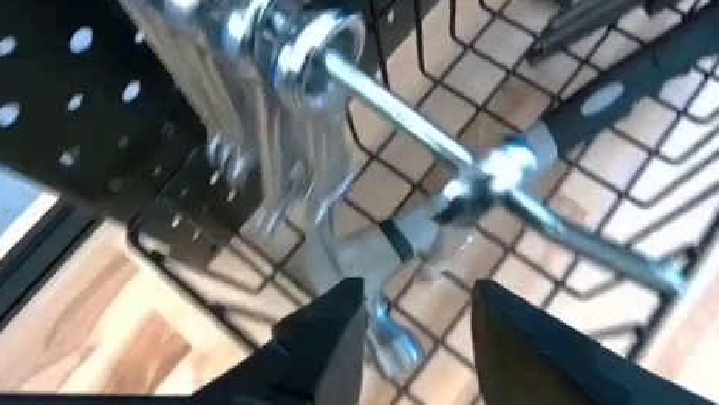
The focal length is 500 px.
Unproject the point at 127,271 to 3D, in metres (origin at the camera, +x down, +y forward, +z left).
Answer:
(0.042, 0.300, 0.141)

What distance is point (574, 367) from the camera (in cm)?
6.6

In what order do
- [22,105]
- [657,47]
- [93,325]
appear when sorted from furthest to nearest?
[93,325]
[657,47]
[22,105]

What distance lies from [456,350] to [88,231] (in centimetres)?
23.2

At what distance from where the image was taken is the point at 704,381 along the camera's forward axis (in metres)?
0.268

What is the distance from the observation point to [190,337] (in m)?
0.288

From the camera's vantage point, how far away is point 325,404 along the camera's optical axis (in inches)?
2.72

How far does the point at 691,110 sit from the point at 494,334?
30.6 centimetres

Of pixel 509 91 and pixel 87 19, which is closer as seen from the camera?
pixel 87 19

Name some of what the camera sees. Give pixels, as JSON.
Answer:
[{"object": "hook", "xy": [477, 167]}]

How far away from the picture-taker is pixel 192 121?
181 mm

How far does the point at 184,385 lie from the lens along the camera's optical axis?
0.920ft

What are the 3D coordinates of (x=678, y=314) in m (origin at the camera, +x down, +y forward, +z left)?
(0.063, 0.279, -0.180)

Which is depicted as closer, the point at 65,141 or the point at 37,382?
the point at 65,141

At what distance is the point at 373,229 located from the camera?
0.246 m

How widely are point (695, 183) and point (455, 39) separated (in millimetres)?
169

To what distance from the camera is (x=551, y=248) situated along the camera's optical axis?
29.4 cm

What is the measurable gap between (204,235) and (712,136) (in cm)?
30.7
